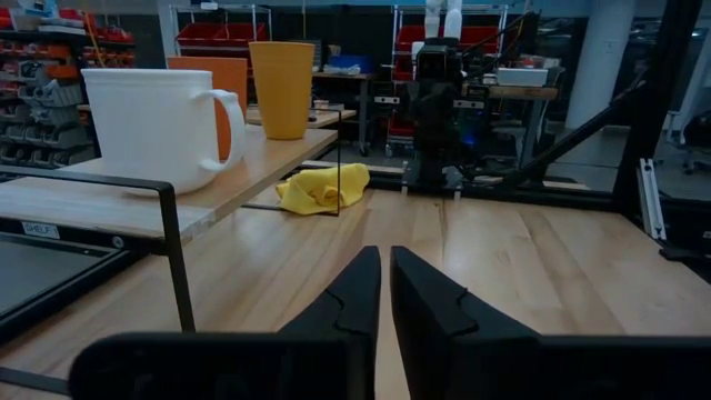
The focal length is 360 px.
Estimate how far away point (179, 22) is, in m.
4.27
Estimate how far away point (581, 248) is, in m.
0.55
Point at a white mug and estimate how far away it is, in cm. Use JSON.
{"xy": [151, 105], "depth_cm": 24.3}
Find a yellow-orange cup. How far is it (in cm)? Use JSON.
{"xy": [282, 60], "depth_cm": 46.2}
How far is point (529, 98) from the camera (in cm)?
214.5
